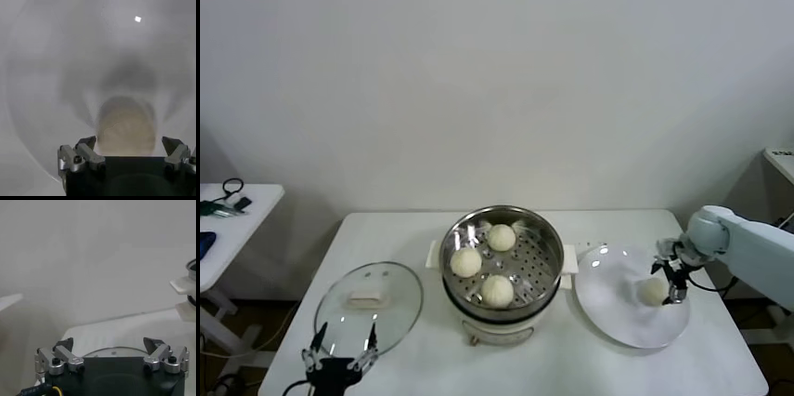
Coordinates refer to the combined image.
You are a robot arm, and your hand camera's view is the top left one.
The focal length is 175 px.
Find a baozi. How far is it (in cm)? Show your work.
Position in the image: (127, 128)
Edges: (98, 129), (154, 129)
Size in the image = 154 - 98 = 56 px
Actual size ≈ 8.2 cm
Depth = focal length × actual size / size in the image = 175 × 8.2 / 56 = 25.6 cm
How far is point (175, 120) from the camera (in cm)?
26.2
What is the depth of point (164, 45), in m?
0.253
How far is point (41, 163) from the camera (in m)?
0.243
